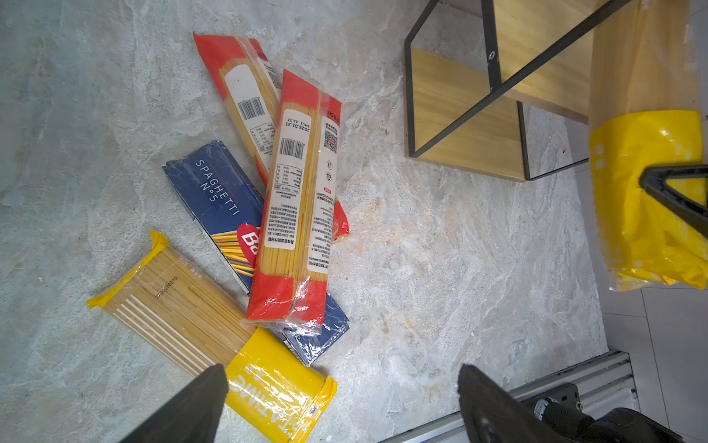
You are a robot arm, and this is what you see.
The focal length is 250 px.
from the fingertips, is the dark blue cardboard spaghetti box at (219,196) under 10 centimeters away
Reply YES or NO.
Answer: NO
